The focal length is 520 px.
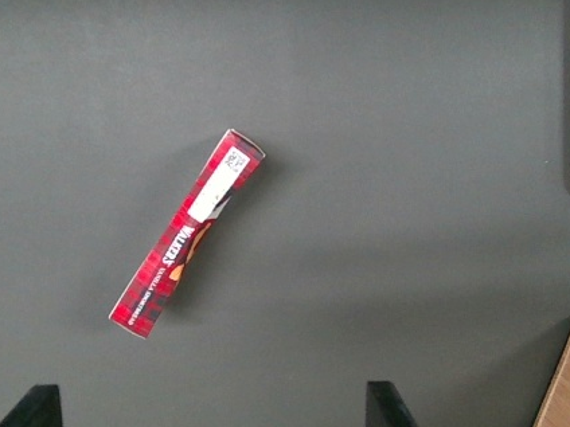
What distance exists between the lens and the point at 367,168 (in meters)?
0.561

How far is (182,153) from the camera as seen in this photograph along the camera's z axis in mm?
542

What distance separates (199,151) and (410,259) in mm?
257

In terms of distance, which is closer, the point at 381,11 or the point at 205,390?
the point at 381,11

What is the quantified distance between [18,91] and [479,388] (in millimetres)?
604

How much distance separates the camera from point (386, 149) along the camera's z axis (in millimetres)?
560

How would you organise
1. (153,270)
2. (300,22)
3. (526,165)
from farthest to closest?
(526,165) → (300,22) → (153,270)

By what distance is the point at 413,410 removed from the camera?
64.9cm

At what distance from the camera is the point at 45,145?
530mm

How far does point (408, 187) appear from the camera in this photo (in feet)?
1.862

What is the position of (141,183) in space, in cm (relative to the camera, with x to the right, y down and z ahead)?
(-15.2, -3.2, 54.4)

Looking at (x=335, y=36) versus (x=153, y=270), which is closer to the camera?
(x=153, y=270)

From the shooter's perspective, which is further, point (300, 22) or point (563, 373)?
point (563, 373)

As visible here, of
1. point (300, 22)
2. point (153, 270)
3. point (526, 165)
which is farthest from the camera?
point (526, 165)

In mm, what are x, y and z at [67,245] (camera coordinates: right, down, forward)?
(-235, 34, 547)

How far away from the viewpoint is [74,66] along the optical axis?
52.2 centimetres

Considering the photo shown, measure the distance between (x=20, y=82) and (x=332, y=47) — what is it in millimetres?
323

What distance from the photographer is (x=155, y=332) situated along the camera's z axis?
0.583 metres

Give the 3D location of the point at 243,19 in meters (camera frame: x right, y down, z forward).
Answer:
(-0.042, -0.197, 0.529)

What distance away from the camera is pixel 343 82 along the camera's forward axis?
0.546 metres

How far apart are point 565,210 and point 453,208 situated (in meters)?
0.124

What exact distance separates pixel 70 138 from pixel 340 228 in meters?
0.302

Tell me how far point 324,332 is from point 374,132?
0.226m
